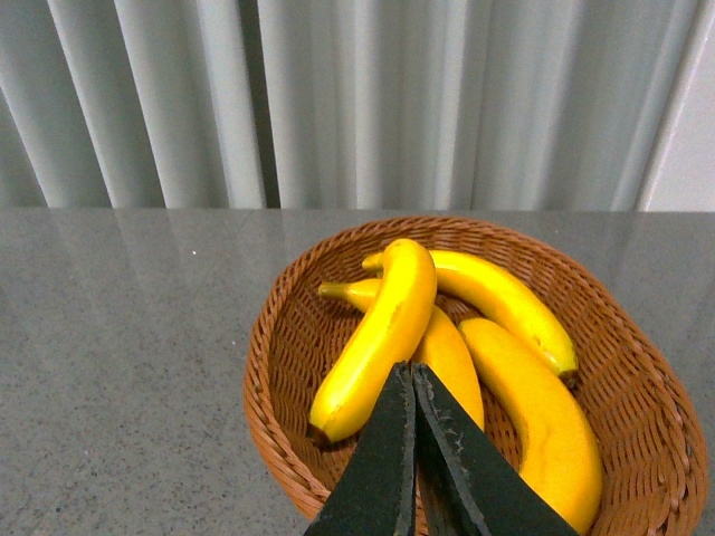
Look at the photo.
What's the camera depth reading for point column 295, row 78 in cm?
The distance from the camera to point column 295, row 78 is 58.2 cm.
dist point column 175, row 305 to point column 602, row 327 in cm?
The 3D distance between point column 175, row 305 and point column 602, row 327 comes to 37.8 cm.
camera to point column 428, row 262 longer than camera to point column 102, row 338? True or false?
False.
